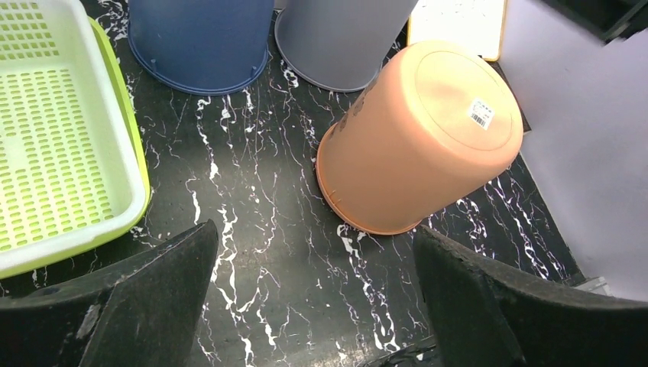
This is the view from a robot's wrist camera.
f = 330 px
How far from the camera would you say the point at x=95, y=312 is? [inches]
2.7 in.

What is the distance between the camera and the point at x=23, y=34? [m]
0.448 m.

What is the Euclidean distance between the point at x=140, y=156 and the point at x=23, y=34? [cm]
24.8 cm.

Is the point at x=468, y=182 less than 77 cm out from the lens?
Yes.

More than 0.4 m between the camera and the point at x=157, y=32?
Yes.

